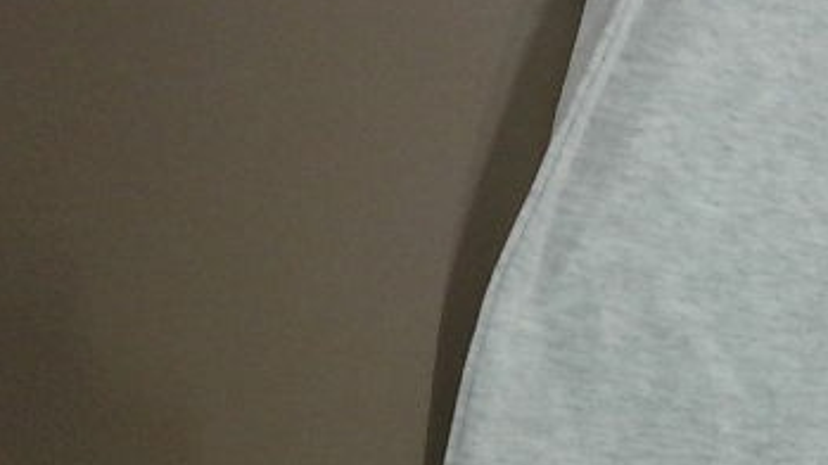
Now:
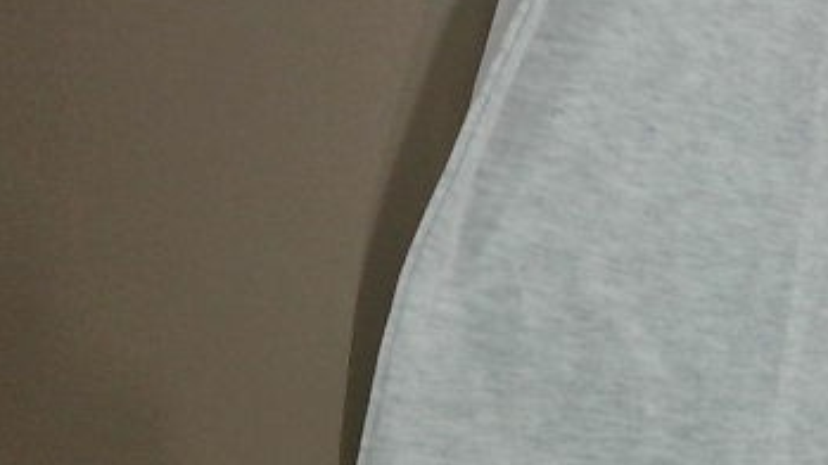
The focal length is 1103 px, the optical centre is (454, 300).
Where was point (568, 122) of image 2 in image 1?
[646, 142]
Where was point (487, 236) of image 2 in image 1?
[568, 255]
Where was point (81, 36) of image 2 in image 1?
[180, 60]
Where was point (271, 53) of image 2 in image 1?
[361, 75]
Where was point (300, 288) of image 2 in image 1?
[387, 306]
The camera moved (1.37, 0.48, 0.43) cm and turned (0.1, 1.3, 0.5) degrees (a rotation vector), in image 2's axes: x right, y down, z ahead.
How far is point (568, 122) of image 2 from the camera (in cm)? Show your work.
In image 1: (646, 142)
Lens distortion: small
Without the rotation = (646, 142) rotated by (-0.1, -1.3, -0.5) degrees = (619, 143)
Disparity in x = 619 - 568 = 51 px
Pixels from centre = 619 - 454 = 165 px
Depth = (focal length · move right - pixels from centre · move ahead) / disparity = (1103 · 1.37 - 165 · 0.43) / 51 = (1511.11 - 70.95) / 51 = 1440.16 / 51 = 28.2 cm
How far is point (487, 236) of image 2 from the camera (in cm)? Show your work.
In image 1: (568, 255)
Lens distortion: small
Without the rotation = (568, 255) rotated by (-0.1, -1.3, -0.5) degrees = (542, 256)
Disparity in x = 542 - 487 = 55 px
Pixels from centre = 542 - 454 = 88 px
Depth = (focal length · move right - pixels from centre · move ahead) / disparity = (1103 · 1.37 - 88 · 0.43) / 55 = (1511.11 - 37.84) / 55 = 1473.27 / 55 = 26.8 cm
